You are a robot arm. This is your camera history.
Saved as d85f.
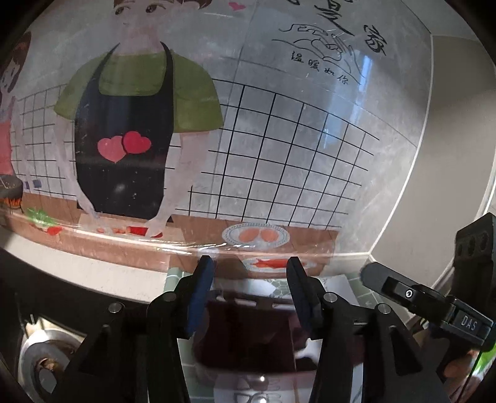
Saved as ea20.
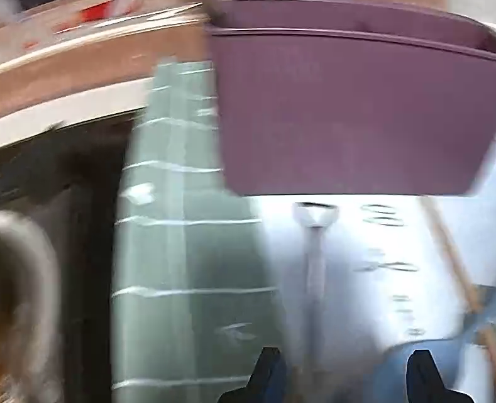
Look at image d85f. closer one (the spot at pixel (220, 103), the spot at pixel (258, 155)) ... The spot at pixel (220, 103).
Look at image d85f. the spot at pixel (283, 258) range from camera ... 34 cm.
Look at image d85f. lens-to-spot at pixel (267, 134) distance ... 23 cm.
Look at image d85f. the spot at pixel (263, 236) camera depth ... 32 cm.
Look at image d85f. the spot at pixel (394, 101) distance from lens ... 22 cm.
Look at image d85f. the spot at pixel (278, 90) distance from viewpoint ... 20 cm.
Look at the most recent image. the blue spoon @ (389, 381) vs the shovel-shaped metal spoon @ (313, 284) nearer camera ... The blue spoon.
